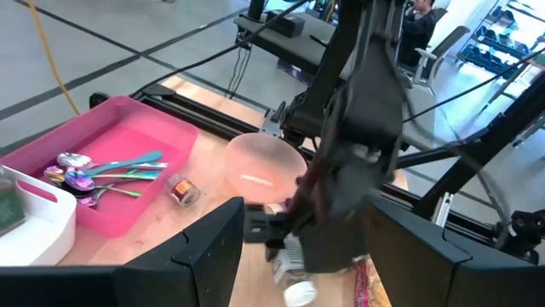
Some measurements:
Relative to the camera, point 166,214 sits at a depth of forty-seven centimetres.
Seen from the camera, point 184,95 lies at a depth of seventy-five centimetres.
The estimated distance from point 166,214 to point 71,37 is two hundred sixty-six centimetres.
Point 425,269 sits seven centimetres from the camera.
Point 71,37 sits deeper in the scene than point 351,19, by one hundred eighty-nine centimetres.
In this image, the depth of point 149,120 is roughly fifty-seven centimetres.
